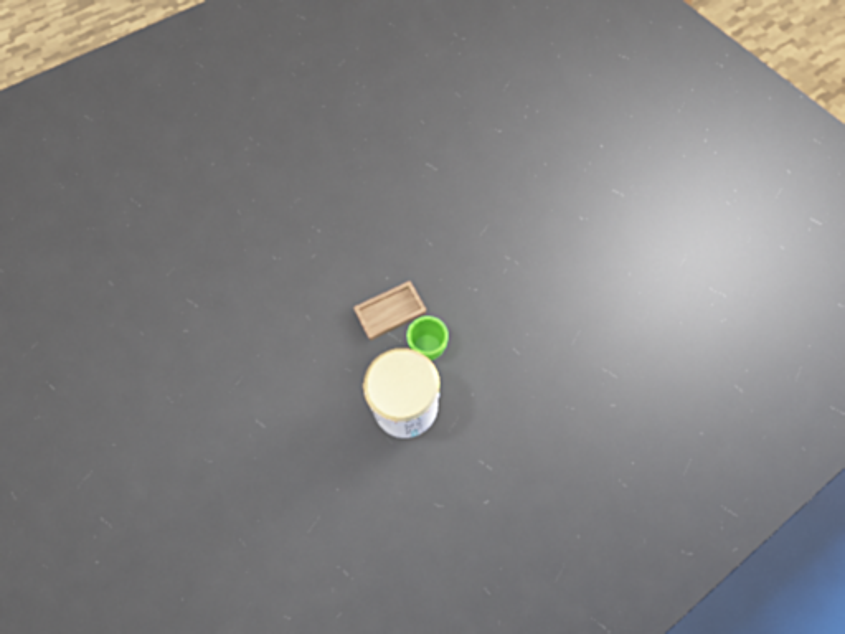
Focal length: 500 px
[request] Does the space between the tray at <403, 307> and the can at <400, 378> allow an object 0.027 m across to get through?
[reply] yes
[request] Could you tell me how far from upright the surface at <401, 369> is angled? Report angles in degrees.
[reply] 90 deg
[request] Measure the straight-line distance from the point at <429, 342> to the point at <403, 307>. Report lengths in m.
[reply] 0.057 m
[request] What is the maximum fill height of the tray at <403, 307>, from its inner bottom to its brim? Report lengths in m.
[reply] 0.008 m
